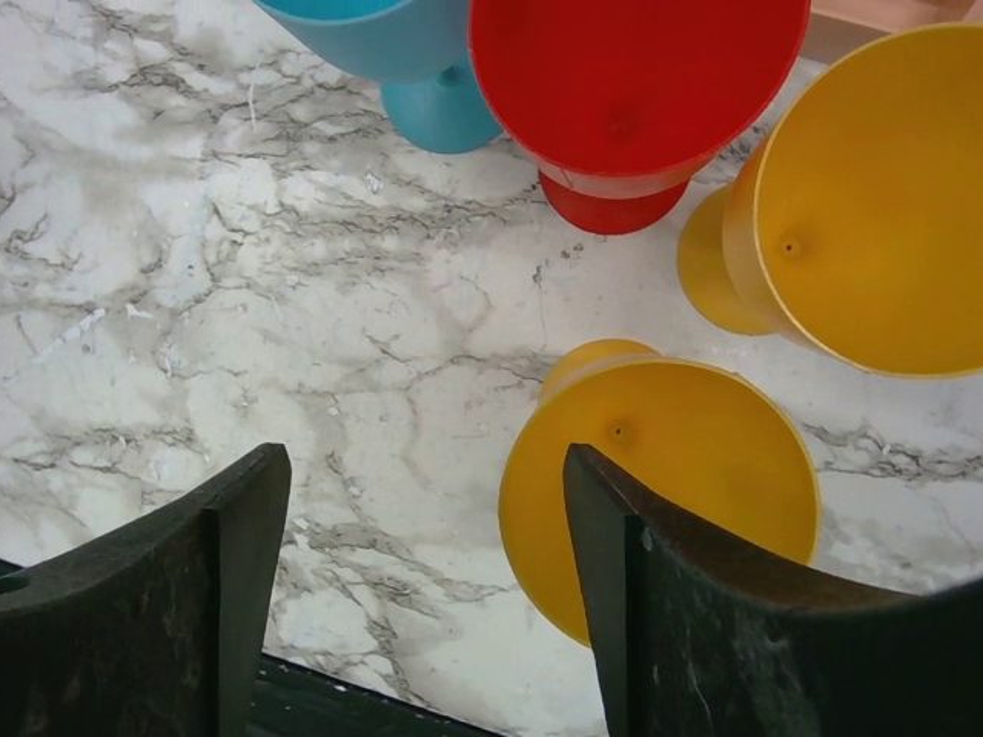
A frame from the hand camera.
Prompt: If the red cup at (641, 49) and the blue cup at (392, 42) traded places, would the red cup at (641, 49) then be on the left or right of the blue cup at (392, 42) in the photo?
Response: Left.

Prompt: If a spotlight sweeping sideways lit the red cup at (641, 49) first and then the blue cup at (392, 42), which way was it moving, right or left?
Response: Left.

